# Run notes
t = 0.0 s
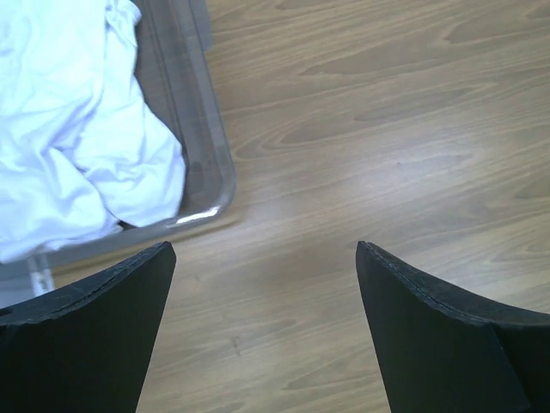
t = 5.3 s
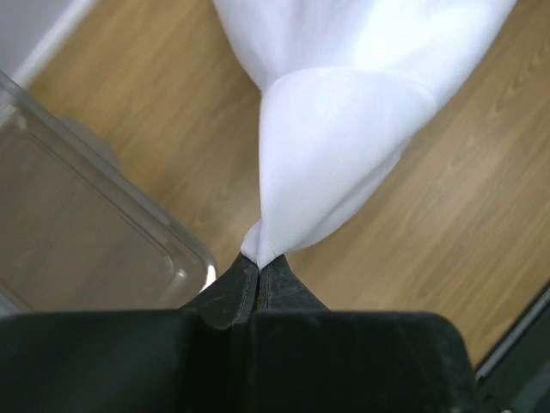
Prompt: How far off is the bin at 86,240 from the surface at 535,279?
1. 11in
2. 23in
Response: 2.

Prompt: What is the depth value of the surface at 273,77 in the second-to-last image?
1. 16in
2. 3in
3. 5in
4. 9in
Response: 1.

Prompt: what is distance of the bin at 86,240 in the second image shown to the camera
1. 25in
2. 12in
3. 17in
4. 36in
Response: 3.

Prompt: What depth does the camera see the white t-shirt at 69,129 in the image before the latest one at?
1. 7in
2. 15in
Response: 2.

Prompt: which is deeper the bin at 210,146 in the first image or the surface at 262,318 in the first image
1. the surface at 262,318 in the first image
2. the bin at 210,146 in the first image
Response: 1.

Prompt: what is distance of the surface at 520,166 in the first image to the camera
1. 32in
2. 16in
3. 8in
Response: 2.

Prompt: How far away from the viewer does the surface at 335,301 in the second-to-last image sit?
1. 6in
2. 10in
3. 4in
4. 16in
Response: 4.

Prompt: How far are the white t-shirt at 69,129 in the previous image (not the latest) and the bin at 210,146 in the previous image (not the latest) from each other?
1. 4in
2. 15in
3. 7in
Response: 3.

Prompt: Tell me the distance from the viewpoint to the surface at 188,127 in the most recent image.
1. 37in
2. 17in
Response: 2.

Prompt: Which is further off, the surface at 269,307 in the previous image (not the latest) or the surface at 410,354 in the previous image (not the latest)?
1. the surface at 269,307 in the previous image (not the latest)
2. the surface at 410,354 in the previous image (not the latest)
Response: 1.

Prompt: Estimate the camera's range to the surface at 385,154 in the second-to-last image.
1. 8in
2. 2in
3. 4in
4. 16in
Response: 4.

